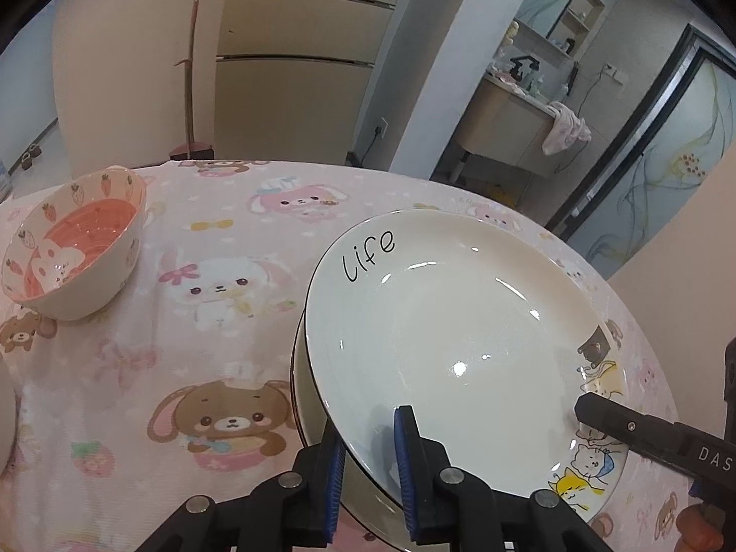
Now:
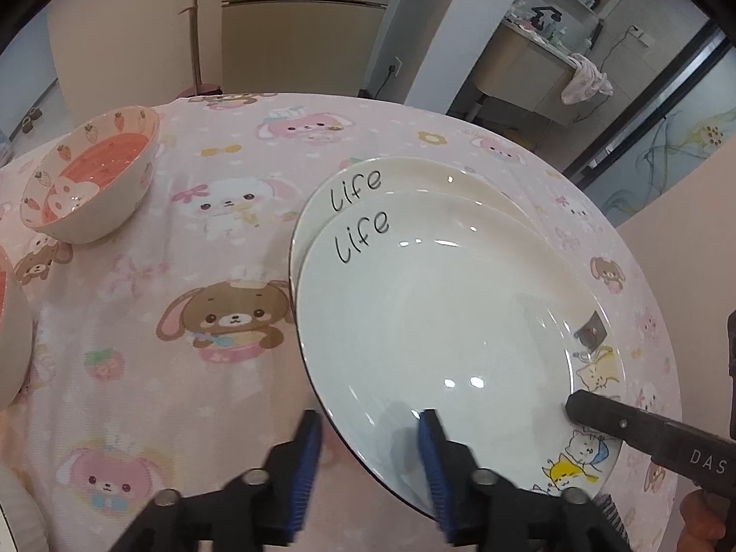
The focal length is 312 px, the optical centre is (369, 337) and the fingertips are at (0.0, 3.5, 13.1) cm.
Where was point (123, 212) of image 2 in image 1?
[108, 290]
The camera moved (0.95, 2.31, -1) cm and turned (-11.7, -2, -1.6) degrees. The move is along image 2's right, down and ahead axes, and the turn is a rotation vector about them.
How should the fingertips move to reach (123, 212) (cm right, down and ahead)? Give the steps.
Match in image 1: (108, 290)
Lens distortion: too large to triangulate
Depth ≈ 14.8 cm
Right of the camera ≈ -16.7 cm
Down from the camera ≈ -8.5 cm
Offset = (right, down, depth) - fingertips = (-16.7, -8.5, 14.8) - (0.0, 3.5, 13.1) = (-16.7, -12.0, 1.7) cm
Would the fingertips close on that exact spot? no
